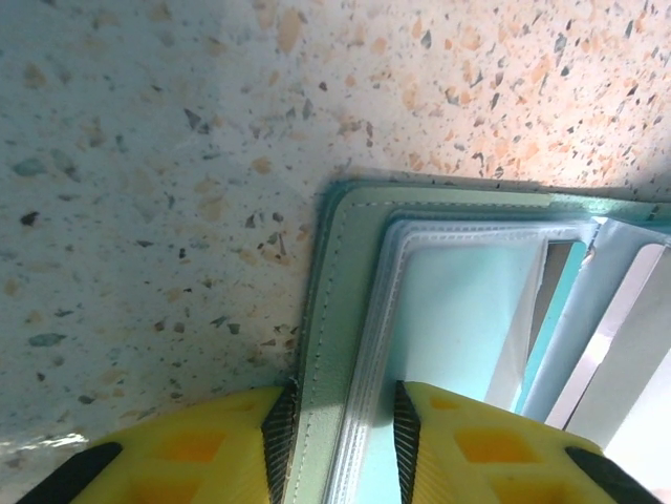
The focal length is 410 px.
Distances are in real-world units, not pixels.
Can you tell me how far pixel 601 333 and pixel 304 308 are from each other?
93mm

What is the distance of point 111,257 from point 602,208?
0.118 m

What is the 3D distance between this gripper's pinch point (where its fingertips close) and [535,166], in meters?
0.070

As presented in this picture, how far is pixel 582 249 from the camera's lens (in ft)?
0.340

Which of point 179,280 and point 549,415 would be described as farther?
point 549,415

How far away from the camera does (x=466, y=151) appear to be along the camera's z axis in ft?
0.272

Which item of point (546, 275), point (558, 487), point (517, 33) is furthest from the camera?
point (546, 275)

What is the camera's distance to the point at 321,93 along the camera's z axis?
0.213 feet

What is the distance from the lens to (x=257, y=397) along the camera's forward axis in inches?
3.14

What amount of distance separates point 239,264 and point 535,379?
0.336 feet

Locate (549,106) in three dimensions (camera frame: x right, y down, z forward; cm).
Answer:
(4.6, -3.1, 8.8)

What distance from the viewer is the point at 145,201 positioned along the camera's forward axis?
60 millimetres

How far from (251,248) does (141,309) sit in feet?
0.068

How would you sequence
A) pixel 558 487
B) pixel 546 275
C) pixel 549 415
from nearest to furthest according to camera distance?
pixel 558 487 → pixel 546 275 → pixel 549 415

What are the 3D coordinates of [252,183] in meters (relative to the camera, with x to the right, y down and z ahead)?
(-0.014, -0.011, 0.066)

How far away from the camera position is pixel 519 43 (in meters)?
0.077

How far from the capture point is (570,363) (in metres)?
0.123

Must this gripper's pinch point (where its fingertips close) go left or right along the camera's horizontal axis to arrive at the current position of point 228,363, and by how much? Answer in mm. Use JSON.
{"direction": "left", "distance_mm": 22}

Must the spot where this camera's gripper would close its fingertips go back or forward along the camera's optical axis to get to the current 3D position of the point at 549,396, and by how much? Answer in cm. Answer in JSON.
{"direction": "forward", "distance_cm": 3.6}

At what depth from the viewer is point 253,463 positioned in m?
0.061

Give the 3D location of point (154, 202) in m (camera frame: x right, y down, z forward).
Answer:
(-0.027, -0.007, 0.061)

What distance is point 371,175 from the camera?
76mm

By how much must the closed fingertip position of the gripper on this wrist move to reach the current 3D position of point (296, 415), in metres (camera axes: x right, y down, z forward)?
(-0.010, 0.002, -0.002)

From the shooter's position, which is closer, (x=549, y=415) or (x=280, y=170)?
(x=280, y=170)

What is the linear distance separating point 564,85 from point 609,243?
48mm

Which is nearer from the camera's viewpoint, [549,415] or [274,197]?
[274,197]

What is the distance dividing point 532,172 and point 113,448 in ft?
0.323
